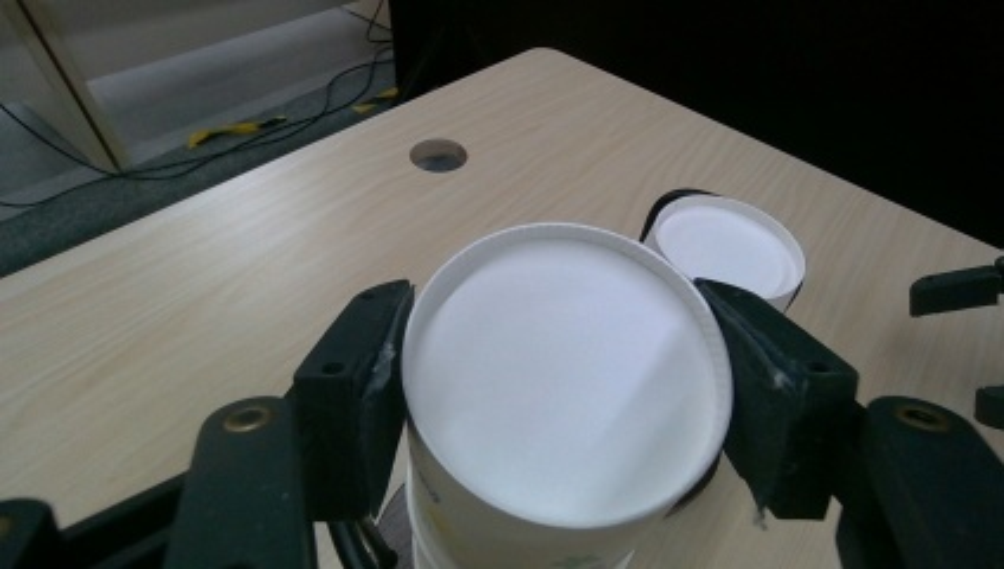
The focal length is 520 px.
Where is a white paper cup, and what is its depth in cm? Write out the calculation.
Position in the image: (567, 373)
Edge pixels: (406, 395), (730, 395)
Apparent size = 730 - 406 = 324 px
Real size ≈ 5.0 cm
Distance from the camera = focal length · real size / apparent size = 520 · 5.0 / 324 = 8.0 cm
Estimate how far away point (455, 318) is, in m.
0.086
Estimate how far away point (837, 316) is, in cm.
35.6
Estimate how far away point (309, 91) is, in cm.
169.6
